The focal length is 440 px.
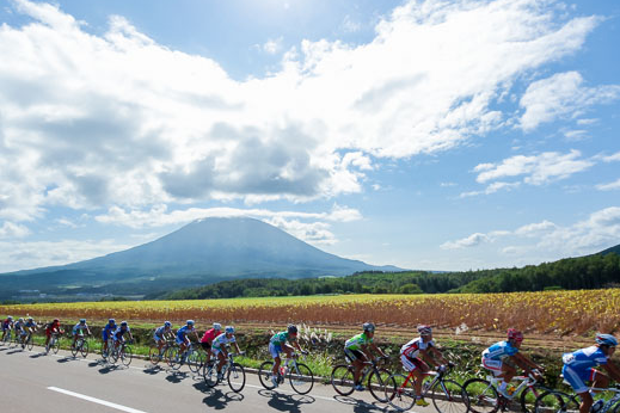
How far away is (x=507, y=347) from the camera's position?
816cm

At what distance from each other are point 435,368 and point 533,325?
15196 mm

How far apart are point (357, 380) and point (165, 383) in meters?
5.90

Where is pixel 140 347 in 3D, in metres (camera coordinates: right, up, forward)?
(-8.11, -6.88, 21.89)

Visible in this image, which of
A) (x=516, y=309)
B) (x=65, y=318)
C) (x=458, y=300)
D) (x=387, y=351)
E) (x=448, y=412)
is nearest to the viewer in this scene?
(x=448, y=412)

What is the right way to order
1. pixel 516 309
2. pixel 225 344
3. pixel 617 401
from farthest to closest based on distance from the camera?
pixel 516 309, pixel 225 344, pixel 617 401

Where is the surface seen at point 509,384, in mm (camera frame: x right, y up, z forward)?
(3956, -3546, 8436)

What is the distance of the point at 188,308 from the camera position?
50.6 metres

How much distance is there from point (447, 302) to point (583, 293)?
41.5 feet

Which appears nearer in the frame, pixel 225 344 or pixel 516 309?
pixel 225 344

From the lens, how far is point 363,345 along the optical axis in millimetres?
10708

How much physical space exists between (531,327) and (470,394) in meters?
14.1

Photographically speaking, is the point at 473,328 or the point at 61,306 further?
the point at 61,306

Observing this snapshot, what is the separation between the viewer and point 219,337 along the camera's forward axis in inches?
495

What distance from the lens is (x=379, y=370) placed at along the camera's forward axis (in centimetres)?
1075

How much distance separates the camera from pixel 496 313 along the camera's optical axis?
85.0 feet

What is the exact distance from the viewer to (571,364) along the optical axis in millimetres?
7251

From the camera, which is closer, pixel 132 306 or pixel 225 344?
pixel 225 344

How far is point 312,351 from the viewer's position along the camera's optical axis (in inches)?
675

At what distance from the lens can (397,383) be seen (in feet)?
32.3

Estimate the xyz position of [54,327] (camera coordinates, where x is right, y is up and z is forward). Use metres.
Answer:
(-12.14, -5.84, 21.98)

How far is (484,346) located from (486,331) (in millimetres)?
9771

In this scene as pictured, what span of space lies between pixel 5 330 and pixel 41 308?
1612 inches
